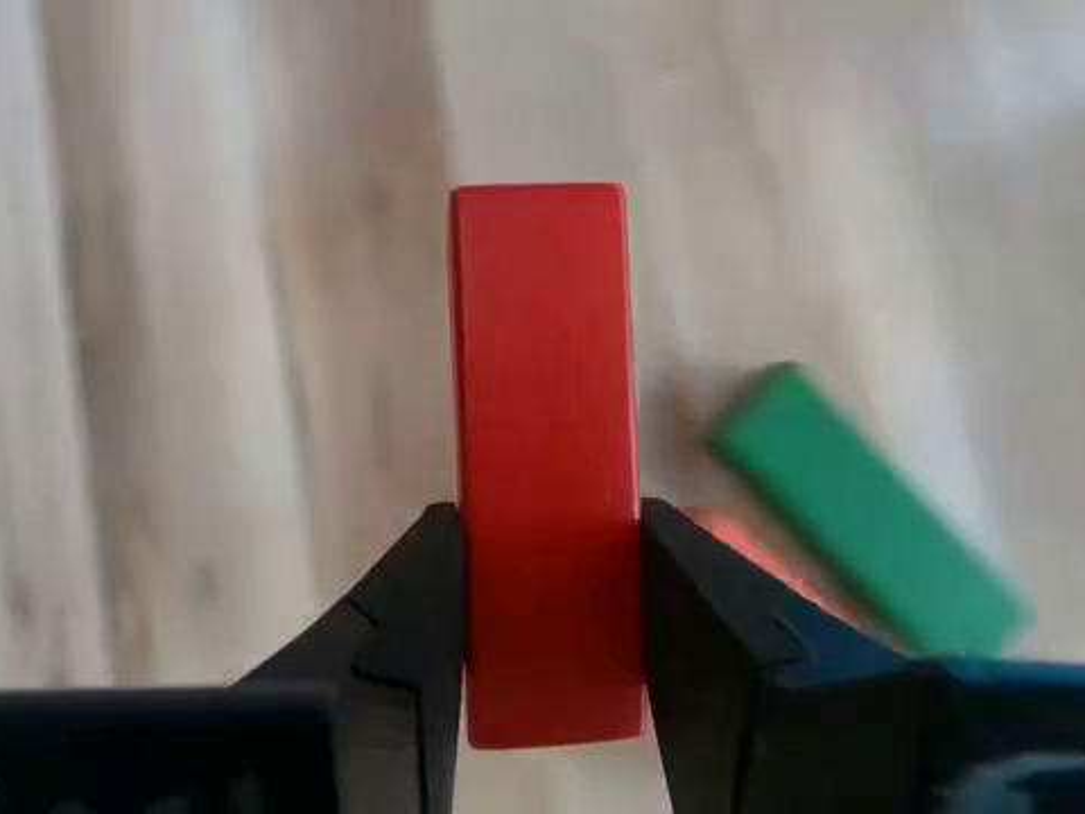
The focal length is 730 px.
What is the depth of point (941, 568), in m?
0.154
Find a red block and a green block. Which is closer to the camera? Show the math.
Red block: pixel (536, 236), depth ~ 9.7 cm
Green block: pixel (817, 473), depth ~ 15.4 cm
Depths: 9.7 < 15.4
Closer to the camera: red block
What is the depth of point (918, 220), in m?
0.178
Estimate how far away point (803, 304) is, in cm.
17.3
